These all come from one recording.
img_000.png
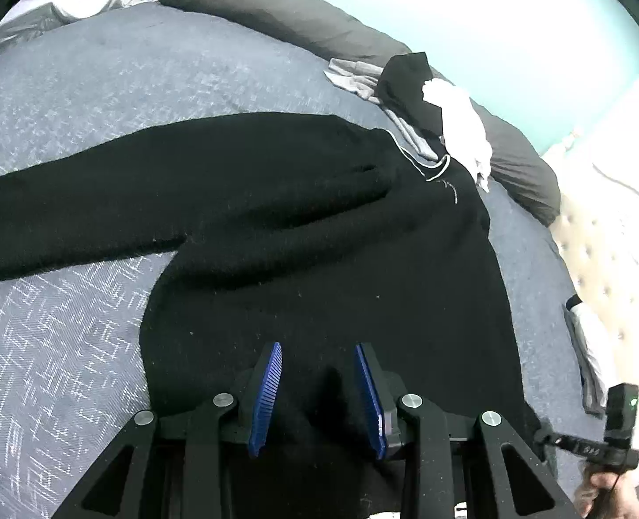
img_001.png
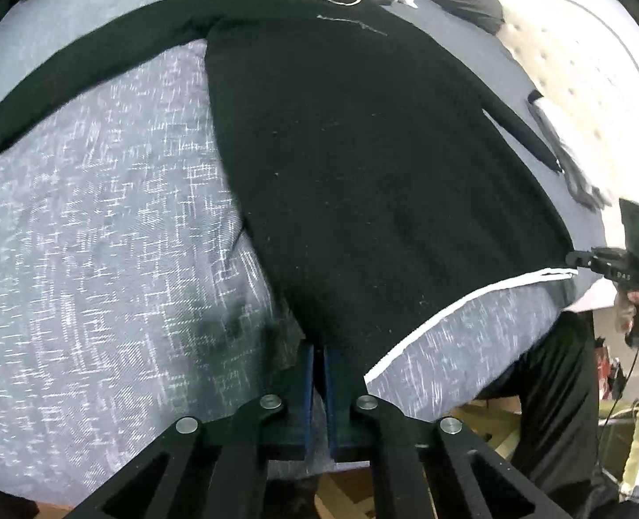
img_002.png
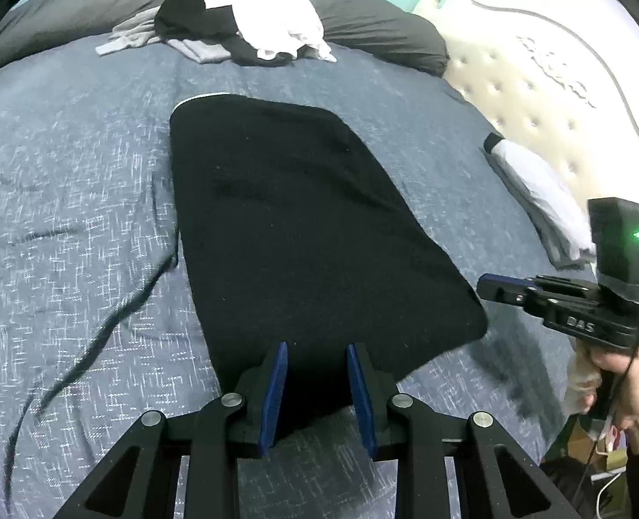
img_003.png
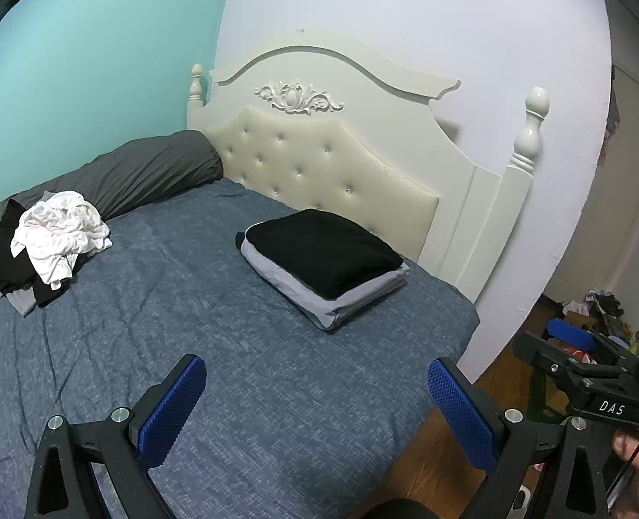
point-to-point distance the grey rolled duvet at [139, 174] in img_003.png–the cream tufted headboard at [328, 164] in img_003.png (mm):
720
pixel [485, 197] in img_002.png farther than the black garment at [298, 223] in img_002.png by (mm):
245
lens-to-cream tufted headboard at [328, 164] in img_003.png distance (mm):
786
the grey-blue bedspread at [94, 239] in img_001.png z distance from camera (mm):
141
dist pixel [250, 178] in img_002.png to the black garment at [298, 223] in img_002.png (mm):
60
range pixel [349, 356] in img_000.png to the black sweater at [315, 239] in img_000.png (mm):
86
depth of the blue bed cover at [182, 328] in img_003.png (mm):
493
